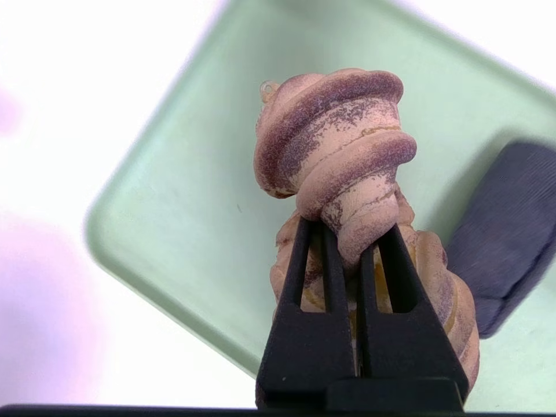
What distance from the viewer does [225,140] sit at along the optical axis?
285 mm

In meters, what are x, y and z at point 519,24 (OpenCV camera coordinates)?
(0.178, -0.136, 0.262)

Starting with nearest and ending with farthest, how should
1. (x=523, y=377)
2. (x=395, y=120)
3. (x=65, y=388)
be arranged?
(x=395, y=120) → (x=523, y=377) → (x=65, y=388)

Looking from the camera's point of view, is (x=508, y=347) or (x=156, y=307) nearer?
(x=508, y=347)

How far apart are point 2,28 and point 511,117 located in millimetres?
409

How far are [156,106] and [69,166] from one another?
0.08 m

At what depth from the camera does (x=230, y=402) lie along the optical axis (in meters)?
0.26

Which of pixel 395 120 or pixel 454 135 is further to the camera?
pixel 454 135

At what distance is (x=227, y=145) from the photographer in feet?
0.93

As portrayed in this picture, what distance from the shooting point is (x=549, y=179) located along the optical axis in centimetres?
20.5

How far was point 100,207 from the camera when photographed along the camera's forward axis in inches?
11.67

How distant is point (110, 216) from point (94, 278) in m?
0.05

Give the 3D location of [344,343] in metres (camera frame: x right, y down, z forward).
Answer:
(0.013, 0.026, 0.071)

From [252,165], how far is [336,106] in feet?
0.57

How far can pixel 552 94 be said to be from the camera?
0.25 m

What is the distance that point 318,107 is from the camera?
107 mm

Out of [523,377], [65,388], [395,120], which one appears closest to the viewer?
[395,120]

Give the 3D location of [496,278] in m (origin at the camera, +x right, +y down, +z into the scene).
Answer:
(0.119, 0.038, 0.195)

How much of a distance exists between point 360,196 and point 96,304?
255 millimetres

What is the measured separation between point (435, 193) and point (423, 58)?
10.0cm

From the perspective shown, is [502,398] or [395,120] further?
[502,398]

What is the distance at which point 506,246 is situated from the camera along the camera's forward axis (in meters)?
0.20

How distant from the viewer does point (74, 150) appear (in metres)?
0.31
